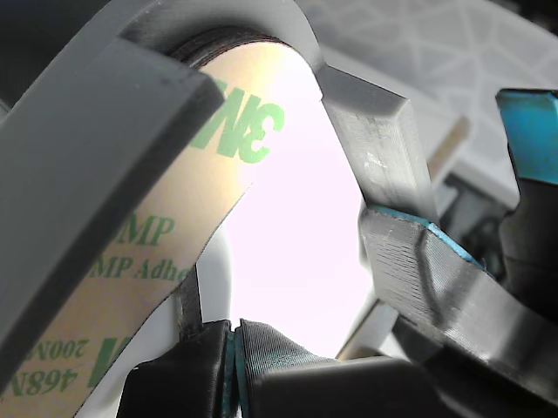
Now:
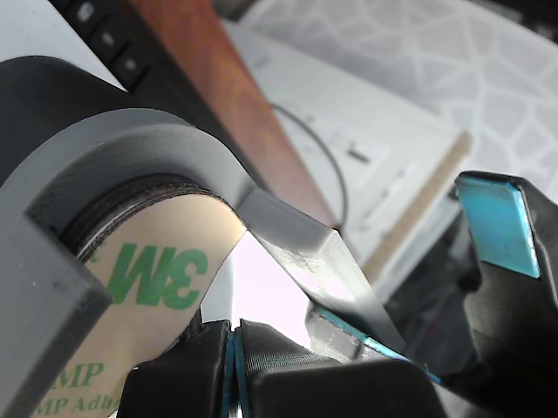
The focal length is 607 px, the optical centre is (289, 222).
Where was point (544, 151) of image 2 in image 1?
hidden
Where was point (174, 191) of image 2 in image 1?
[265, 38]
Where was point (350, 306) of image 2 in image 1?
[410, 196]
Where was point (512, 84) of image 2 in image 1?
[509, 72]
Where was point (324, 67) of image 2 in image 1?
[324, 51]
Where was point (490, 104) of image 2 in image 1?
[488, 91]
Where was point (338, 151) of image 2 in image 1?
hidden
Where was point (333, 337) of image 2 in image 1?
[393, 228]
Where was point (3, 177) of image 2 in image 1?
[84, 22]
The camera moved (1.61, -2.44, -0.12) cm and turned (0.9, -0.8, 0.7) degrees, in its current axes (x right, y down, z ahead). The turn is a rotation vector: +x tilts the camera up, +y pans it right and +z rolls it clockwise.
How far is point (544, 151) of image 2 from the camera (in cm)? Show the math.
In image 1: hidden, so can't triangulate
Depth ≈ 190.8 cm
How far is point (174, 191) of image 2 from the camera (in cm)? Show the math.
In image 1: (265, 38)
Lens distortion: too large to triangulate
Depth ≈ 9.9 cm
